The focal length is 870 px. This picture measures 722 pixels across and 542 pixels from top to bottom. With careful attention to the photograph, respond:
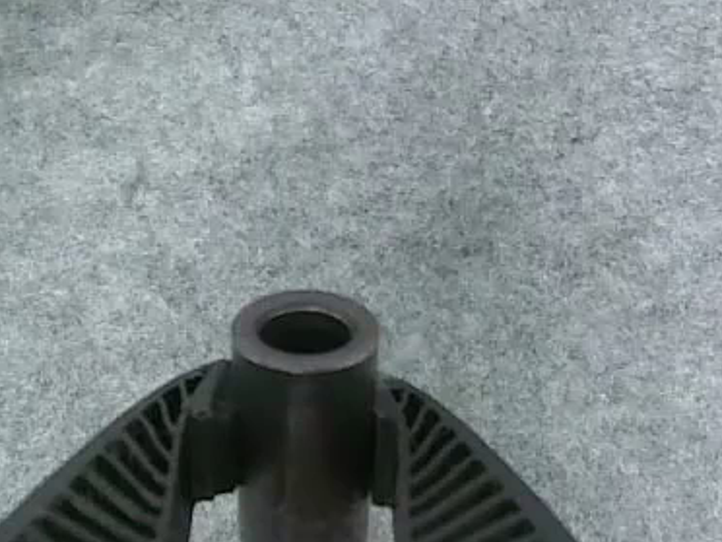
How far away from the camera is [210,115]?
0.285 m

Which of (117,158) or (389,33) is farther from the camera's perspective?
(389,33)

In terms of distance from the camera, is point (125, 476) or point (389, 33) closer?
point (125, 476)

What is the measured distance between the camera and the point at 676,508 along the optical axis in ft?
0.836

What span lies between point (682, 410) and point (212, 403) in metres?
0.186

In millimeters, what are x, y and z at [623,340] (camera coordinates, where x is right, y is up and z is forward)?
(81, -21, 270)

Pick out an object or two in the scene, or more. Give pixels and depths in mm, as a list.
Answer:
- black sleeve (305,443): 119 mm

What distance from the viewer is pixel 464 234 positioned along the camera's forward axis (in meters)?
0.278

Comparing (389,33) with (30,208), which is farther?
(389,33)

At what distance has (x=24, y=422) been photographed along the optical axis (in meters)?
0.251

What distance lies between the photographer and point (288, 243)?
273mm

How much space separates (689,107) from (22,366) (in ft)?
0.754

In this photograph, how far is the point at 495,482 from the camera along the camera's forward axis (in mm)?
105

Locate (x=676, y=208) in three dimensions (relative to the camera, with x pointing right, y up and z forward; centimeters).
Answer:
(10.2, 2.0, 28.5)

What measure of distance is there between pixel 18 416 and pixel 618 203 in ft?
0.640

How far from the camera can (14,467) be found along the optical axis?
0.247m

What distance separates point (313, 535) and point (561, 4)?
235mm

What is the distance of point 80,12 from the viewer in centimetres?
29.4
